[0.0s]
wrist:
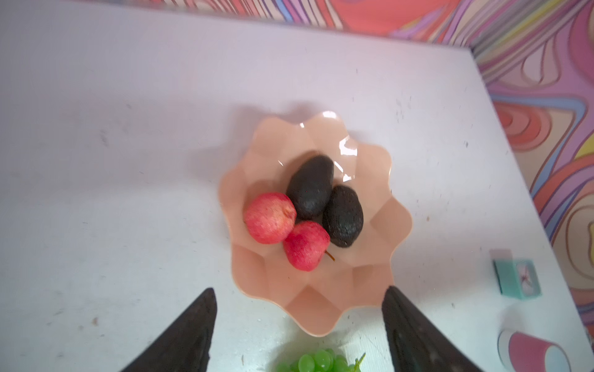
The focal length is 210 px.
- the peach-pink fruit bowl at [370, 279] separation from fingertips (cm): 20.9
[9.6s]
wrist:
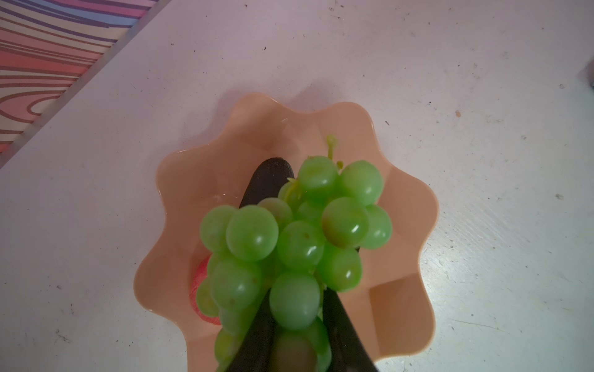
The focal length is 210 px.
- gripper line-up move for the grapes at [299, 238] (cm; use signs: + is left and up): -0.1, 3.6
